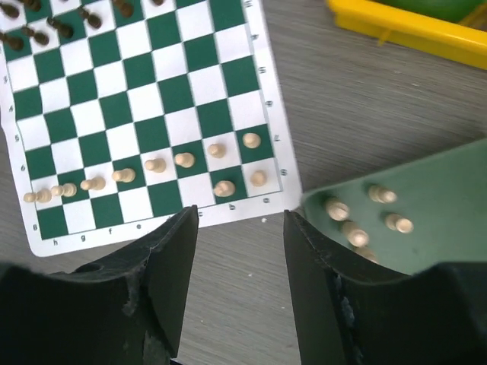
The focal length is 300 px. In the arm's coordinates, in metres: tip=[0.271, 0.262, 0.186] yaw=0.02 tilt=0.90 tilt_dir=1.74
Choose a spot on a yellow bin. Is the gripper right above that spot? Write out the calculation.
Yellow bin: at (460, 43)
Where the gripper would land: (269, 201)
Error right in the image ≈ 0.164 m
Error up in the image ≈ 0.139 m
Image right, in the arm's axes = (cos(yaw), sin(yaw)) = (cos(0.02), sin(0.02)) = (1.000, 0.020)
Image up, in the arm's axes = (-sin(yaw), cos(yaw)) = (-0.020, 1.000)
Move = error right * image right + error up * image up = 0.164 * (1.000, 0.020) + 0.139 * (-0.020, 1.000) = (0.161, 0.142) m
Target = tip + move = (0.271, 0.262) + (0.161, 0.142) = (0.432, 0.404) m
Distance to move = sqrt(0.161^2 + 0.142^2) = 0.215 m
Lined up (within 0.02 m)? 0.215 >= 0.02, so no
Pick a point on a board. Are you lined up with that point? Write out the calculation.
Board: at (173, 79)
Where the gripper would land: (269, 201)
Error right in the image ≈ -0.107 m
Error up in the image ≈ 0.133 m
Image right, in the arm's axes = (cos(yaw), sin(yaw)) = (cos(0.02), sin(0.02)) = (1.000, 0.020)
Image up, in the arm's axes = (-sin(yaw), cos(yaw)) = (-0.020, 1.000)
Move = error right * image right + error up * image up = -0.107 * (1.000, 0.020) + 0.133 * (-0.020, 1.000) = (-0.110, 0.131) m
Target = tip + move = (0.271, 0.262) + (-0.110, 0.131) = (0.161, 0.393) m
Distance to move = sqrt((-0.110)^2 + 0.131^2) = 0.171 m
Lined up (within 0.02 m)? 0.171 >= 0.02, so no
